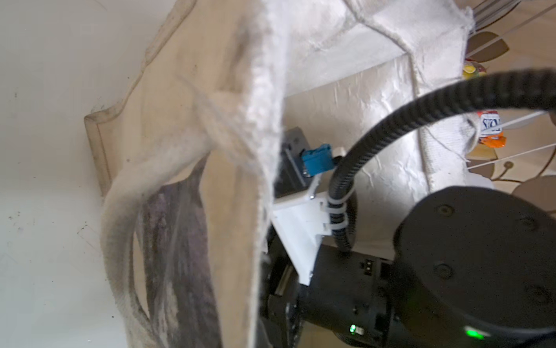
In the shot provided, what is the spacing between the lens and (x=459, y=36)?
6.43 inches

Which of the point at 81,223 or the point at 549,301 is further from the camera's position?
the point at 81,223

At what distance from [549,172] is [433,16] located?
76.5cm

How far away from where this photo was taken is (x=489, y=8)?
737 millimetres

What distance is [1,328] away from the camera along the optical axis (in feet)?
0.644

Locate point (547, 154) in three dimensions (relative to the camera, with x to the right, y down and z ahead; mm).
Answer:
(607, -39, 686)

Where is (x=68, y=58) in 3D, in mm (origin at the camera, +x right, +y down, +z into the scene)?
(-254, -131, 292)

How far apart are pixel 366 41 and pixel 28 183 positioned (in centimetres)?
32.0

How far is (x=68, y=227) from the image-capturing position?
245 millimetres

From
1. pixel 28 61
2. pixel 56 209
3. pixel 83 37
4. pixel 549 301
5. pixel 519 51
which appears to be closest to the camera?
pixel 549 301

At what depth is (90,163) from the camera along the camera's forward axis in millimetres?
275

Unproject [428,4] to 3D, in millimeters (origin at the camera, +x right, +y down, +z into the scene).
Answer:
(67, -72, 133)

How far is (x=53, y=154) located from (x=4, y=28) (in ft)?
0.483

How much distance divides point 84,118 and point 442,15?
0.336 meters

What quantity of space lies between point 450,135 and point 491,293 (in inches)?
5.47

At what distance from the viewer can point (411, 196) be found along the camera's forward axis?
0.831 feet

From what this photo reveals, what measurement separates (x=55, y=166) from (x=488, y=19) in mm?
986

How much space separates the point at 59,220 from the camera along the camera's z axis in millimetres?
243

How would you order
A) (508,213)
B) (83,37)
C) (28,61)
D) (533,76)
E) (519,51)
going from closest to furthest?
1. (533,76)
2. (508,213)
3. (28,61)
4. (83,37)
5. (519,51)

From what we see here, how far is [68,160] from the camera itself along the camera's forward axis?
0.860 ft

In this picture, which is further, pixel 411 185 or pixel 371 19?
pixel 411 185

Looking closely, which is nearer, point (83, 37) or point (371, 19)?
point (371, 19)

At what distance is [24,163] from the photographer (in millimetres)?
237
